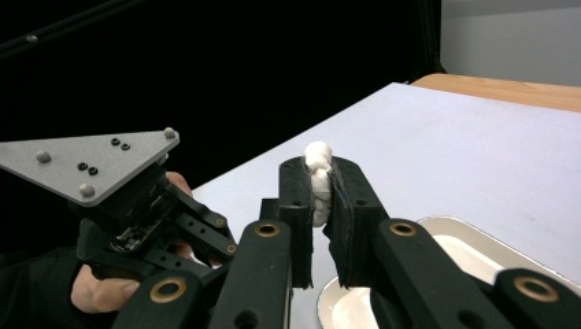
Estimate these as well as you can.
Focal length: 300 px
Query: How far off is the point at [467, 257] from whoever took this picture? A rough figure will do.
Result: approx. 0.24 meters
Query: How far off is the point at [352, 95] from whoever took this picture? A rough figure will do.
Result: approx. 1.07 meters
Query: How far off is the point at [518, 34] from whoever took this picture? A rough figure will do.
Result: approx. 1.30 meters
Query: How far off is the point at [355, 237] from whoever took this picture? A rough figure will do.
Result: approx. 0.08 meters
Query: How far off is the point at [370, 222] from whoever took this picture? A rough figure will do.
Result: approx. 0.08 meters
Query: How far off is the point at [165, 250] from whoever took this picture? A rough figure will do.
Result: approx. 0.19 meters
